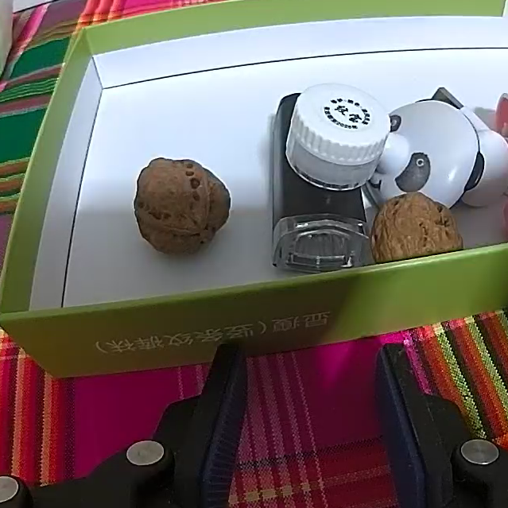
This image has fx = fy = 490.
For the shallow green-and-white box at (231, 323) to get to the white panda-shaped toy, it must be dragged across the image to the right.
In image terms, the vertical direction the white panda-shaped toy must move to reach the shallow green-and-white box at (231, 323) is down.
Left/right direction to push the white panda-shaped toy to the white-capped jar: left.
Toward the white-capped jar, the shallow green-and-white box at (231, 323) must move in the image in this vertical direction: up.
